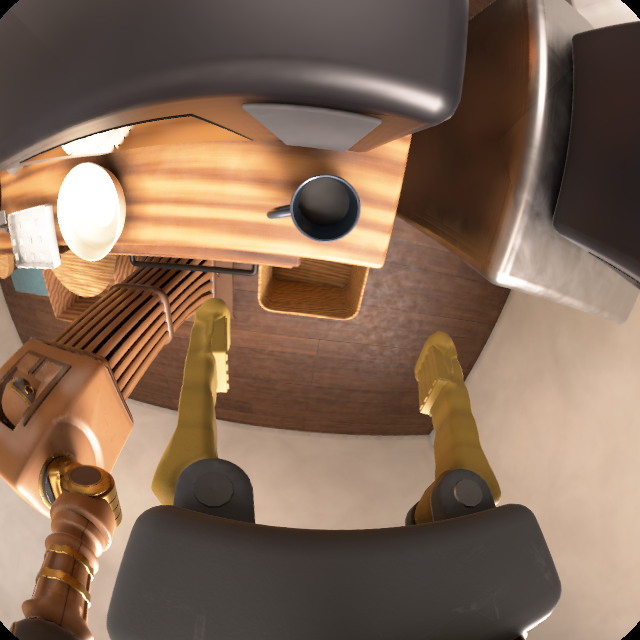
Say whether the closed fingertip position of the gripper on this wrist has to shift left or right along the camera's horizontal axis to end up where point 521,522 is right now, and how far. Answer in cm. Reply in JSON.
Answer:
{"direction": "right", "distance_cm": 3.9}

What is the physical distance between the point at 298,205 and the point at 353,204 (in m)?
0.08

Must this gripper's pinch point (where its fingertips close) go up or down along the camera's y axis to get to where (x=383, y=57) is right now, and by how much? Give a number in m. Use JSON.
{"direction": "up", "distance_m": 0.133}

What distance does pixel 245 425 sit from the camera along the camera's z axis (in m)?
1.99

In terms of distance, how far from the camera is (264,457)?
176.8 centimetres

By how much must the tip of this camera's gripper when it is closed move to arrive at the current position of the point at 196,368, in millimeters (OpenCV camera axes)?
(-47, 7, -52)

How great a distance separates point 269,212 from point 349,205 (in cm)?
12.3

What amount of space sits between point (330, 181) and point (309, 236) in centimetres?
10.8

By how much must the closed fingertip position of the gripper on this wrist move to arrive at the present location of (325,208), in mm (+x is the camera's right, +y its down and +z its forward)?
(3, -176, 237)

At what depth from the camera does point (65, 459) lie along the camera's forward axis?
0.26m

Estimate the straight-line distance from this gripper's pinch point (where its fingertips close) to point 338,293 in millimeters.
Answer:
1176

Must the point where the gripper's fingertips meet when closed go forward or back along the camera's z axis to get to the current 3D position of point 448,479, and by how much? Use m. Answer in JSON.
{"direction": "back", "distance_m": 0.079}

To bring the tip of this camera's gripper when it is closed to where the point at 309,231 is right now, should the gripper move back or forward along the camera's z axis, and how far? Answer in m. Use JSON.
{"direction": "forward", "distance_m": 0.199}

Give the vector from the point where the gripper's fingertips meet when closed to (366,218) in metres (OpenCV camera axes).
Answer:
(0.067, -0.167, 0.250)

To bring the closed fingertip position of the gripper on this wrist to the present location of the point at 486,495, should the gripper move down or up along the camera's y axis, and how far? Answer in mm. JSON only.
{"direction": "down", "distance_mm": 39}

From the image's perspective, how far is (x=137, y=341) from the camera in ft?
2.05

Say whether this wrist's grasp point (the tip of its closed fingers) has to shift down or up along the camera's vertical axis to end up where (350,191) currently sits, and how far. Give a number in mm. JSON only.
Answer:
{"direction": "up", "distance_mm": 176}

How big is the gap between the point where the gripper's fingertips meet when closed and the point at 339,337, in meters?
1.41

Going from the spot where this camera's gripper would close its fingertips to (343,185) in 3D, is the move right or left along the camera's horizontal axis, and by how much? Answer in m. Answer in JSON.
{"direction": "right", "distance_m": 0.028}

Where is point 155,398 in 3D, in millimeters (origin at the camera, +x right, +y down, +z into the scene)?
(-1392, 664, 1876)
